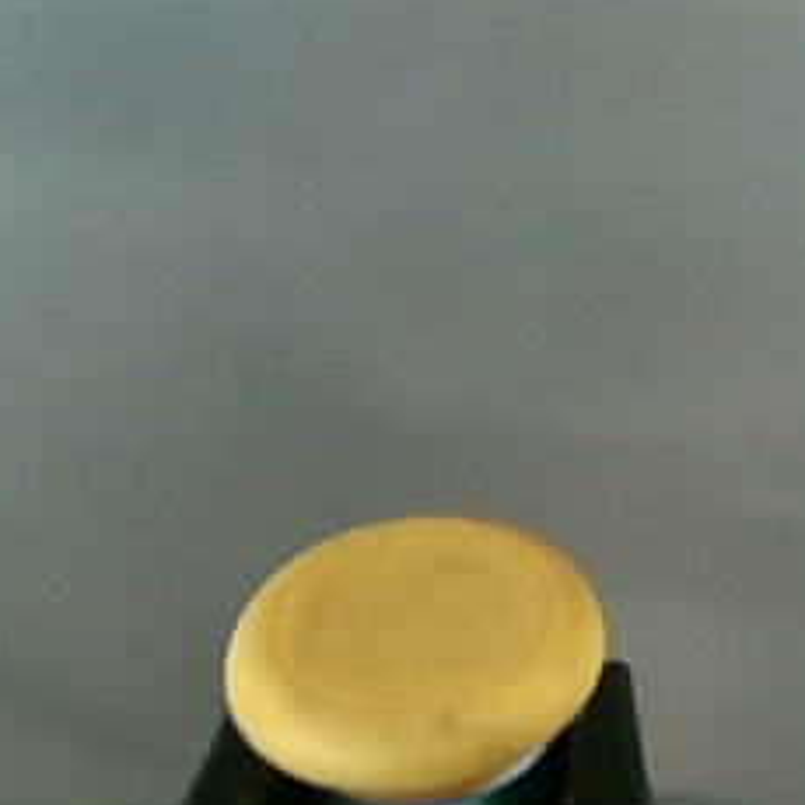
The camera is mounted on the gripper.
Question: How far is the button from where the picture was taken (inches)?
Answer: 5.6 in

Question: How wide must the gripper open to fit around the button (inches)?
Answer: 1.6 in

